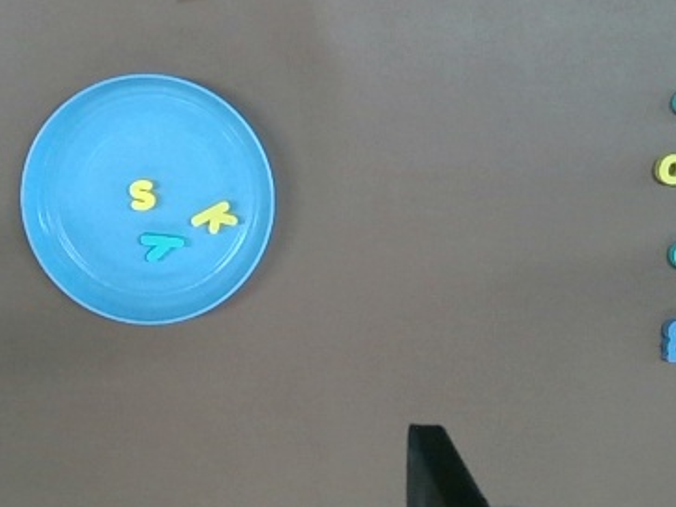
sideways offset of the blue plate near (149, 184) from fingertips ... 6.6 centimeters left
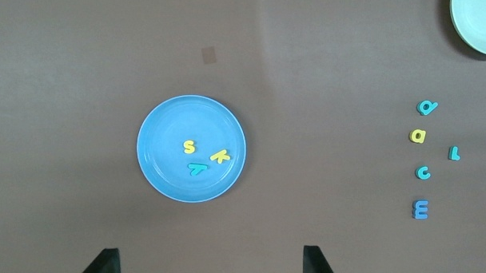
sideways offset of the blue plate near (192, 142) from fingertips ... 6.6 centimeters left
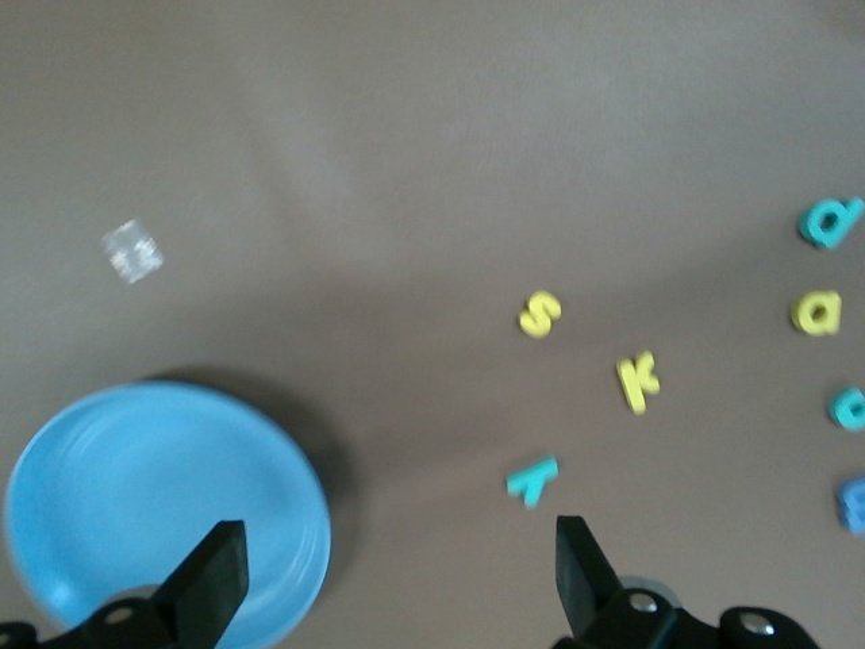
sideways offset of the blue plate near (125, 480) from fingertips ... 19.1 centimeters left
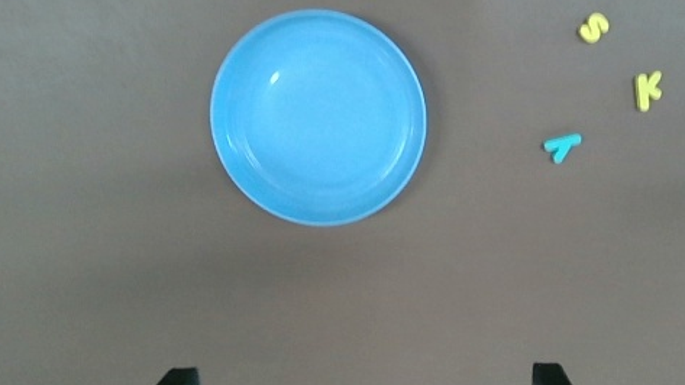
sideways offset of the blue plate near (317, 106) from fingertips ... 7.1 centimeters left
